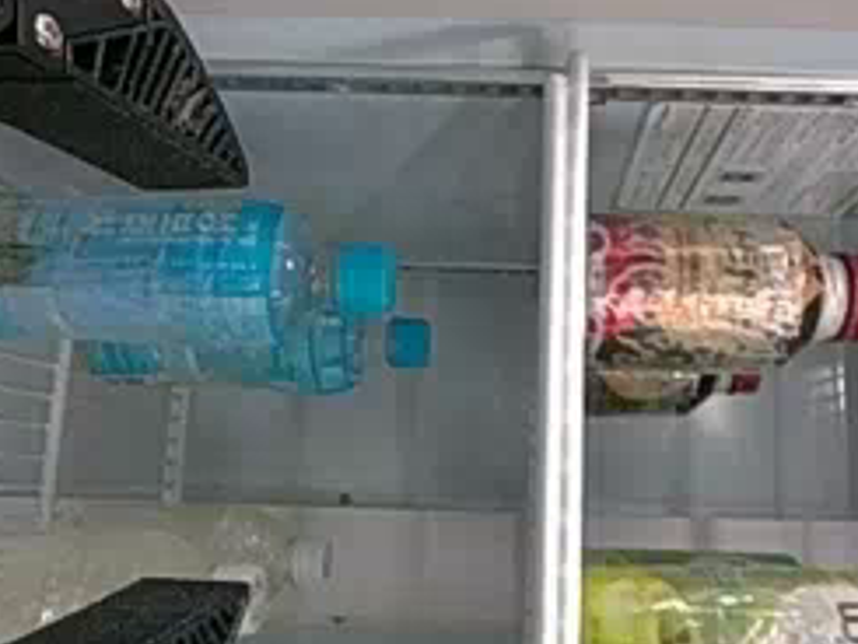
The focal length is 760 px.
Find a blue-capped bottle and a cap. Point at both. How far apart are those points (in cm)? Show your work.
Blue-capped bottle: at (148, 267), depth ~ 30.8 cm
Cap: at (365, 278), depth ~ 31.9 cm
Offset in the image plane ~ 8.7 cm
Depth offset = 31.9 - 30.8 = 1.1 cm
Total distance = sqrt(offset in the image plane**2 + depth offset**2) = sqrt(8.7**2 + 1.1**2) = 8.8 cm
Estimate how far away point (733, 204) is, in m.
0.454
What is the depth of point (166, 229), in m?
0.308
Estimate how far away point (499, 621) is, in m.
0.587
